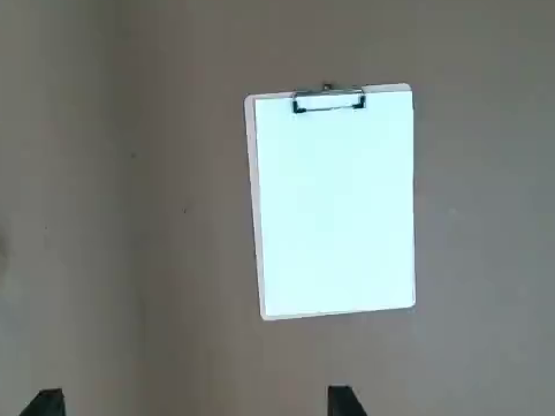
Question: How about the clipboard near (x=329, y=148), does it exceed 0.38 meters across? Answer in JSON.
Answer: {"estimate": false}

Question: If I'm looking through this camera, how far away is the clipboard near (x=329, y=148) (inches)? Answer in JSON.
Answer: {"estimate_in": 23.6}

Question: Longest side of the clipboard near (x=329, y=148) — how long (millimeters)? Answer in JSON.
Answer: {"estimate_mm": 315}

